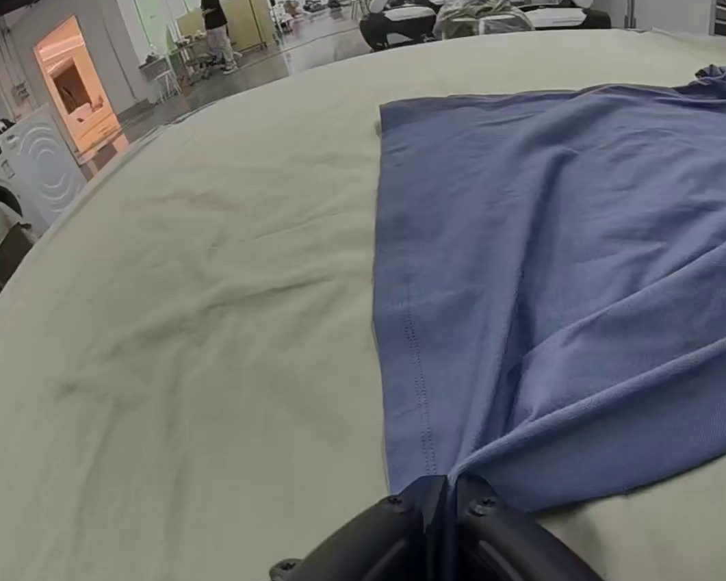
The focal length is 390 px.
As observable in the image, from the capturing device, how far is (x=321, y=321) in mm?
249

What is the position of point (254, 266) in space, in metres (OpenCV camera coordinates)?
(-0.089, -0.020, 0.313)

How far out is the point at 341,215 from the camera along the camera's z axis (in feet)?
1.096

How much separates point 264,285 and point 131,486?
0.554 feet

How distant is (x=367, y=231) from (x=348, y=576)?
0.266 metres

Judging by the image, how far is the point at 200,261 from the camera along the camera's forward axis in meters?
0.349

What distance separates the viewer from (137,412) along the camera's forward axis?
24.4 centimetres

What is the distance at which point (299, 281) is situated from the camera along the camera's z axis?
0.283 meters

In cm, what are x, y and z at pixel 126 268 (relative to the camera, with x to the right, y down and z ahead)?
(-27.0, -2.7, 39.7)

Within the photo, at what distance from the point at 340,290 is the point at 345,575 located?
0.212 meters

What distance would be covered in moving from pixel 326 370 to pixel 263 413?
1.72 inches

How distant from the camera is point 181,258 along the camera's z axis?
1.207 ft

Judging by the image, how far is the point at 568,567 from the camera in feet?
0.173

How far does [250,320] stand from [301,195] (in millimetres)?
164

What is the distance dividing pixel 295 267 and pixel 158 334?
125mm

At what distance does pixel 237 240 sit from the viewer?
1.167ft

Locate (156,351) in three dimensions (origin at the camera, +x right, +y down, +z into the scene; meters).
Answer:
(-0.163, 0.044, 0.280)

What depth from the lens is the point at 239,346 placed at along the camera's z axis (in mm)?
256
